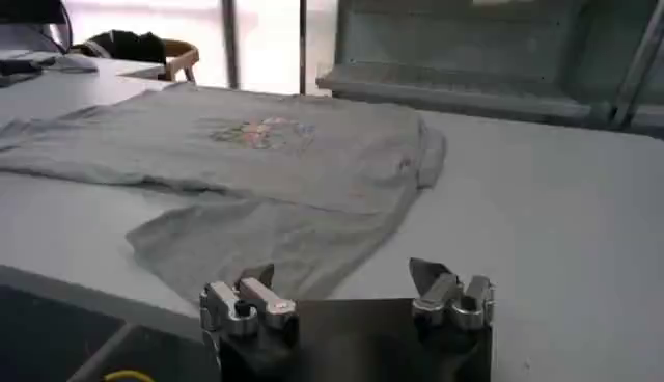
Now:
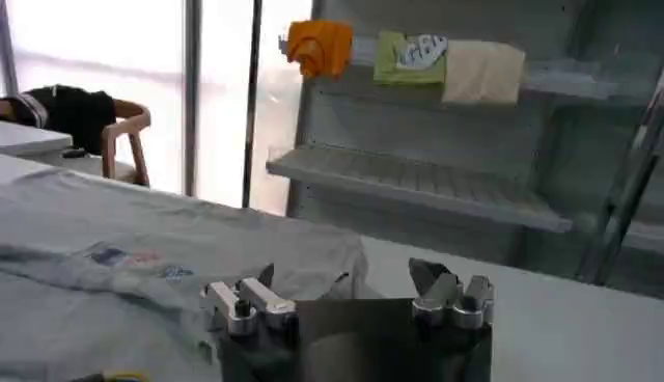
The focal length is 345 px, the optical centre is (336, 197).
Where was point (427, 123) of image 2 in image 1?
[458, 31]
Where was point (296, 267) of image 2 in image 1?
[377, 123]
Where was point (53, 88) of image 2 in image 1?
[110, 34]
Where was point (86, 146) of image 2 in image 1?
hidden
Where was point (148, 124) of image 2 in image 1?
[198, 59]
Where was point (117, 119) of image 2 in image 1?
[167, 58]
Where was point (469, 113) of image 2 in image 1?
[498, 18]
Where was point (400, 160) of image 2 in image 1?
[433, 70]
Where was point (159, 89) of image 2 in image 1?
[196, 26]
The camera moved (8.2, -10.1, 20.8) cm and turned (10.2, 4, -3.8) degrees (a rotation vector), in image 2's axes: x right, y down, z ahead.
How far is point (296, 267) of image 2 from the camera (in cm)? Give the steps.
In image 1: (377, 123)
Lens distortion: small
Corrected for the turn = (377, 123) rotated by (-10.2, -4, 3.8) degrees = (355, 188)
Shift in y = 188 − 267 = -79 px
Pixels from centre = 188 − 197 = -9 px
Depth = (focal length × move down − pixels from centre × move ahead) / shift = (345 × (-10.1) − (-9) × 20.8) / (-79) = (-3484.5 − (-187.2)) / (-79) = -3297.3 / (-79) = 41.7 cm
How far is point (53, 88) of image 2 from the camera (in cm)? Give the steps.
In image 1: (110, 34)
Lens distortion: small
Corrected for the turn = (110, 34) rotated by (-10.2, -4, 3.8) degrees = (101, 84)
Shift in x = 101 − 53 = 48 px
Pixels from centre = 101 − 336 = -235 px
Depth = (focal length × move right − pixels from centre × move ahead) / shift = (345 × 8.2 − (-235) × 20.8) / 48 = (2829 − (-4888)) / 48 = 7717 / 48 = 160.8 cm
